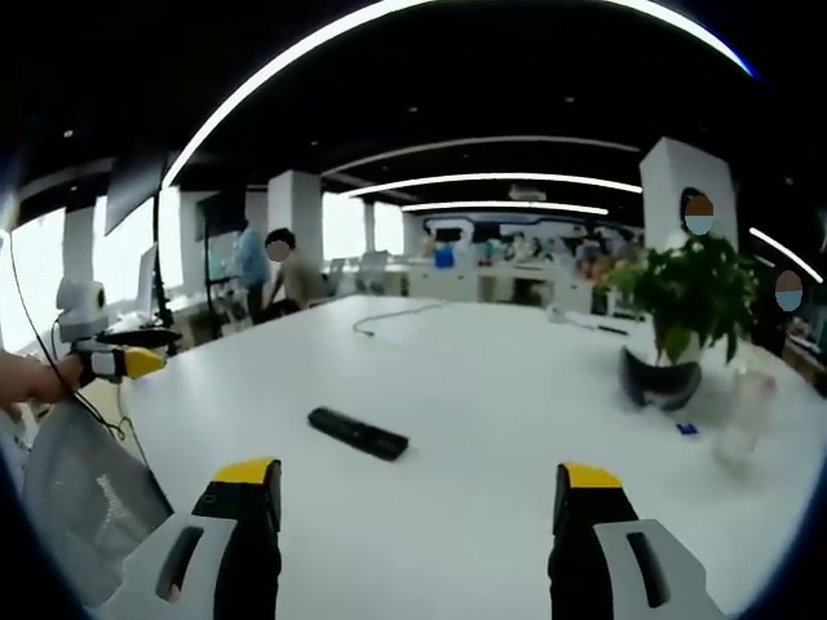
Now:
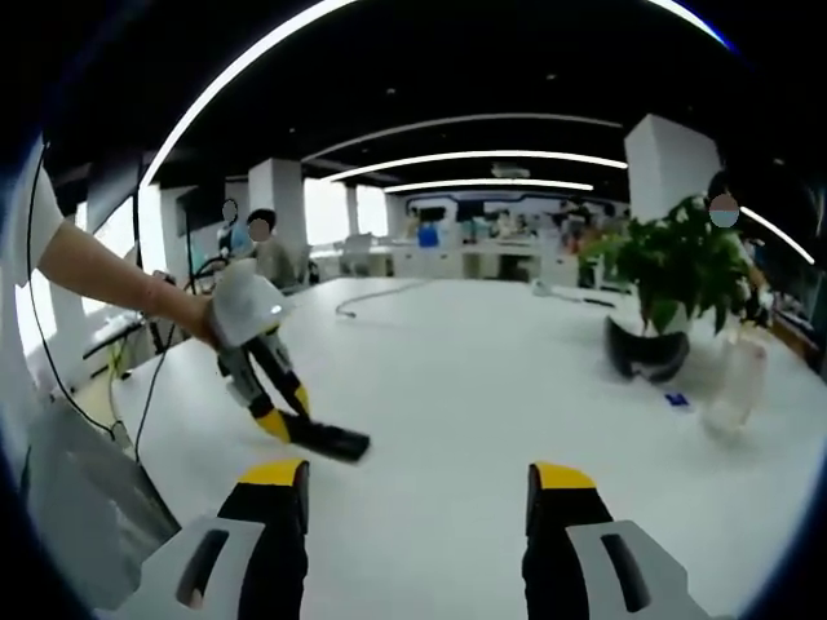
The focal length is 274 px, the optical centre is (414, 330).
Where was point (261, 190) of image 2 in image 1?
[280, 202]
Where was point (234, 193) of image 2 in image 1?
[253, 202]
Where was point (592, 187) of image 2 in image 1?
[607, 212]
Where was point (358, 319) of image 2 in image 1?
[376, 338]
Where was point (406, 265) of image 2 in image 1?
[422, 285]
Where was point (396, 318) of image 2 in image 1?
[413, 339]
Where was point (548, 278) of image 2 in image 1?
[562, 304]
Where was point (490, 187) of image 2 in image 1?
[506, 210]
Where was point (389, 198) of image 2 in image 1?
[406, 216]
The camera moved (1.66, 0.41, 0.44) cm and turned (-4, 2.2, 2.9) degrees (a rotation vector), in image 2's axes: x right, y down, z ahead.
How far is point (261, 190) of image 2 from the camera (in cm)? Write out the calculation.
Same point in image 1: (280, 202)
Lens distortion: too large to triangulate
Depth ≈ 287.0 cm
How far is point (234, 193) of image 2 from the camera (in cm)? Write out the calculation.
Same point in image 1: (253, 202)
Lens distortion: too large to triangulate
Depth ≈ 299.4 cm
